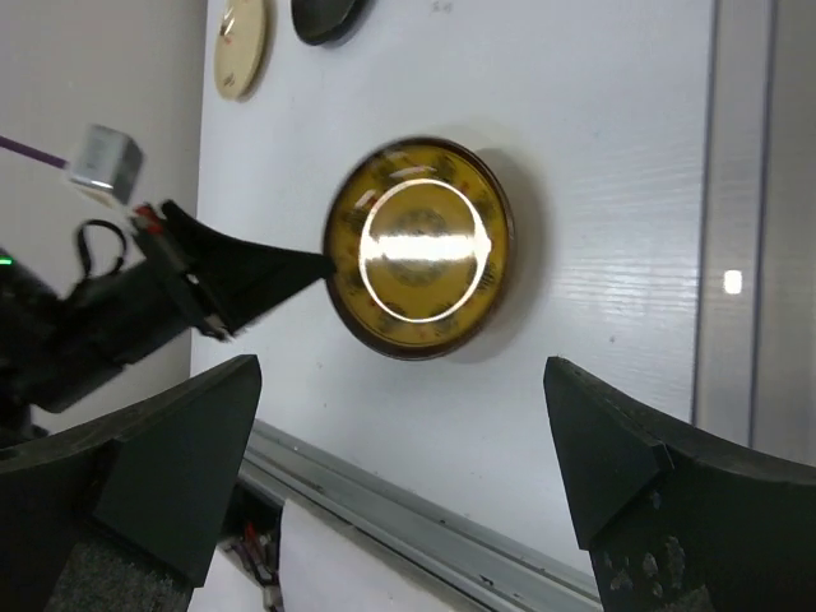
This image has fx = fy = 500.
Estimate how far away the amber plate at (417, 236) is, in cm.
34.1
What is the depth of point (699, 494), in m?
0.066
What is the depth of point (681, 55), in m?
0.255
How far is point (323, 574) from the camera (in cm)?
47.6
